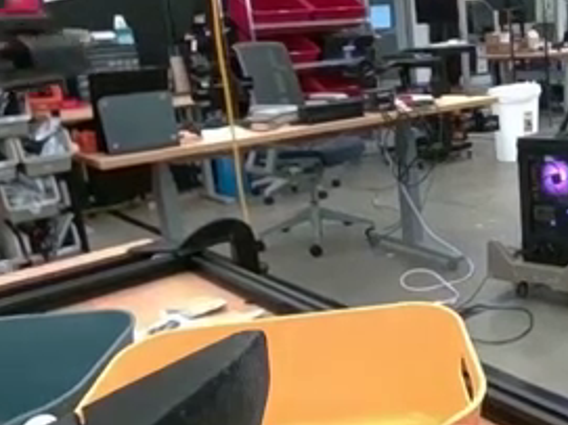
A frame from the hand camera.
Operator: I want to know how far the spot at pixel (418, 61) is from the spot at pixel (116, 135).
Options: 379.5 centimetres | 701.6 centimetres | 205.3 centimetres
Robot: 205.3 centimetres
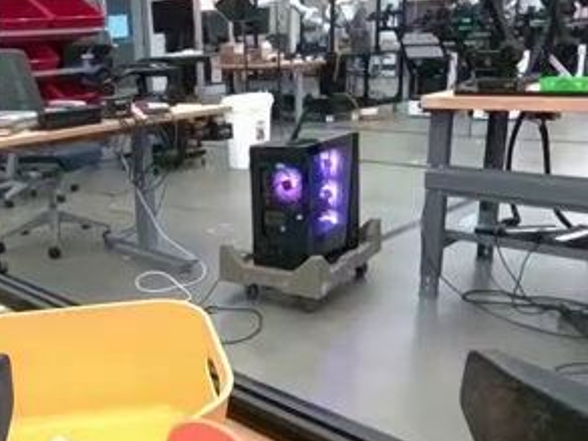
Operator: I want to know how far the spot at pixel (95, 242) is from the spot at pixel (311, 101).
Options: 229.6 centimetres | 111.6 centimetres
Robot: 229.6 centimetres
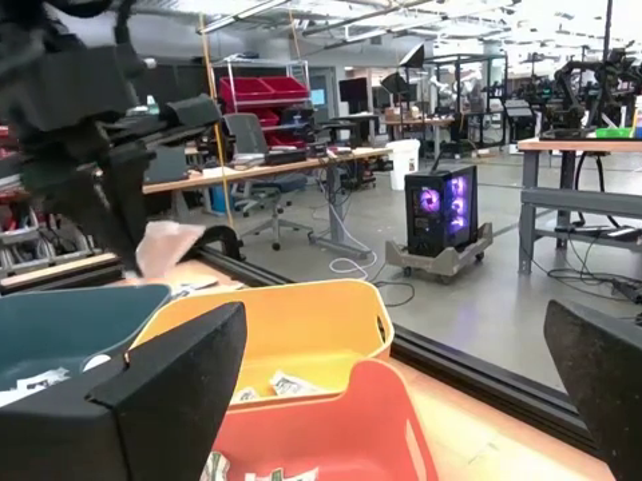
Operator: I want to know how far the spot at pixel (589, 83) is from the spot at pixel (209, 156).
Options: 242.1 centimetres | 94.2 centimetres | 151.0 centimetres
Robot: 242.1 centimetres
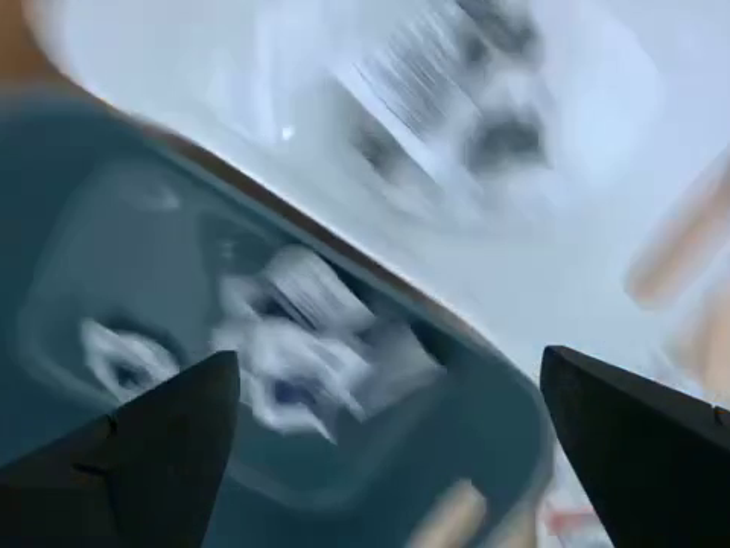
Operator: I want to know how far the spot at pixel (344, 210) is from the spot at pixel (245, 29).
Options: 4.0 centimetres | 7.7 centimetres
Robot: 7.7 centimetres
